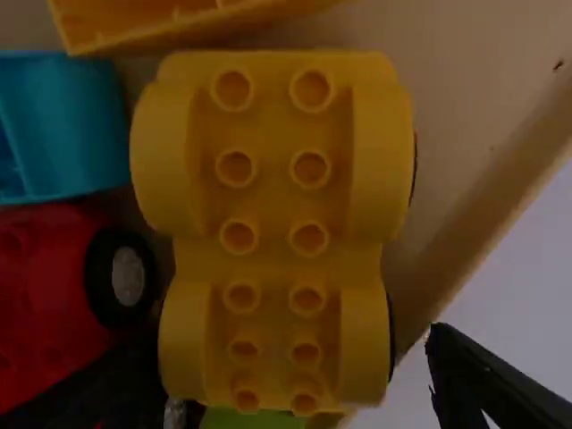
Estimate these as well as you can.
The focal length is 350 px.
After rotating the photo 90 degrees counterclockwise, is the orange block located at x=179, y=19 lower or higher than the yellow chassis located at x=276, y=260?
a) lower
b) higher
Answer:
a) lower
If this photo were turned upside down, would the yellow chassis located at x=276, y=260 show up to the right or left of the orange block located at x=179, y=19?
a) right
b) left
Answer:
b) left
